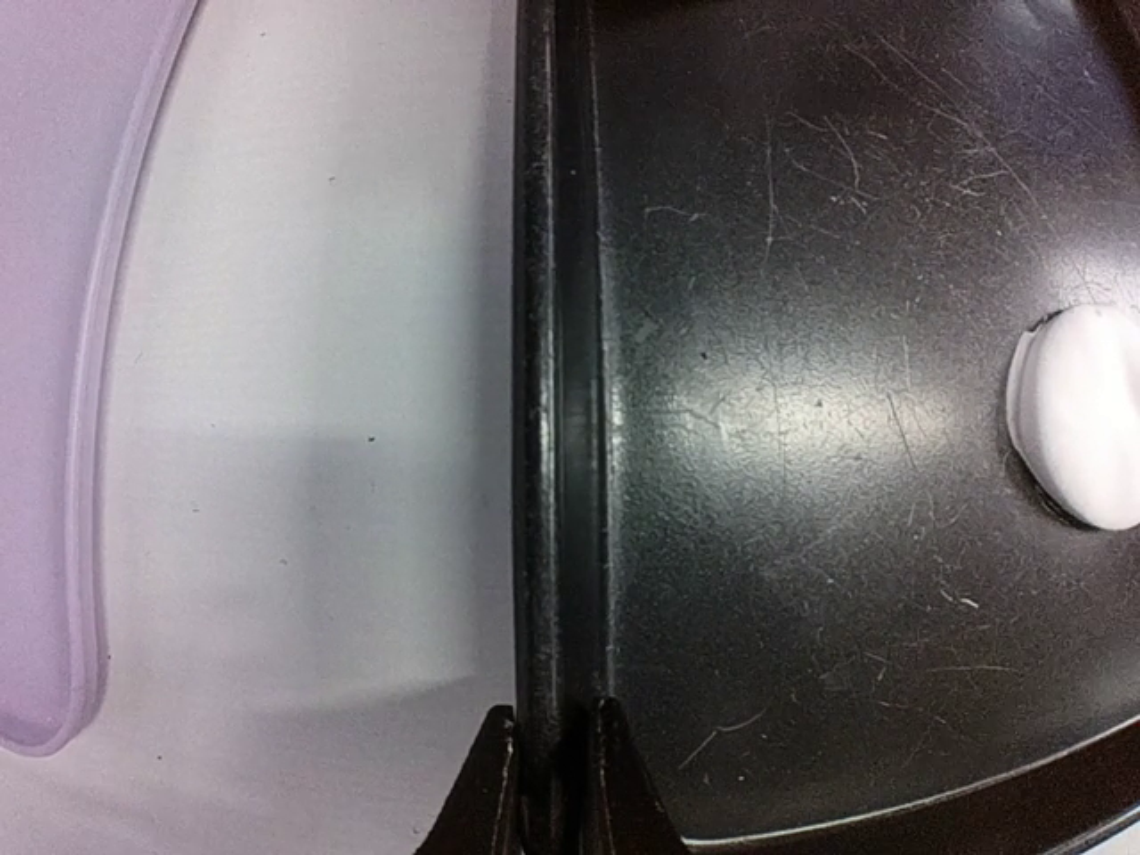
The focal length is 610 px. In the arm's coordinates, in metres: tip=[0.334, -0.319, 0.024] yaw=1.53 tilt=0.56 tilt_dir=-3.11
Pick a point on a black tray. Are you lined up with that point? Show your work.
Black tray: pixel (806, 212)
Where the gripper would land: (550, 730)
Error right in the picture ~ 0.053 m
Error up in the picture ~ 0.097 m
Picture right, in the arm's axes = (cos(yaw), sin(yaw)) = (cos(1.53), sin(1.53)) = (0.041, 0.999)
Picture up, in the arm's axes = (-sin(yaw), cos(yaw)) = (-0.999, 0.041)
Move = error right * picture right + error up * picture up = 0.053 * (0.041, 0.999) + 0.097 * (-0.999, 0.041) = (-0.095, 0.057) m
Goal = tip + move = (0.334, -0.319) + (-0.095, 0.057) = (0.239, -0.262) m
Distance to move = sqrt((-0.095)**2 + 0.057**2) = 0.111 m
Lined up (within 0.02 m)? 0.111 >= 0.02, so no
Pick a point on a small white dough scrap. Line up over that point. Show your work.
Small white dough scrap: pixel (1074, 373)
Where the gripper would land: (550, 730)
Error right in the picture ~ 0.122 m
Error up in the picture ~ 0.064 m
Picture right, in the arm's axes = (cos(yaw), sin(yaw)) = (cos(1.53), sin(1.53)) = (0.041, 0.999)
Picture up, in the arm's axes = (-sin(yaw), cos(yaw)) = (-0.999, 0.041)
Move = error right * picture right + error up * picture up = 0.122 * (0.041, 0.999) + 0.064 * (-0.999, 0.041) = (-0.059, 0.125) m
Goal = tip + move = (0.334, -0.319) + (-0.059, 0.125) = (0.275, -0.194) m
Distance to move = sqrt((-0.059)**2 + 0.125**2) = 0.138 m
Lined up before moving (within 0.02 m)? 0.138 >= 0.02, so no
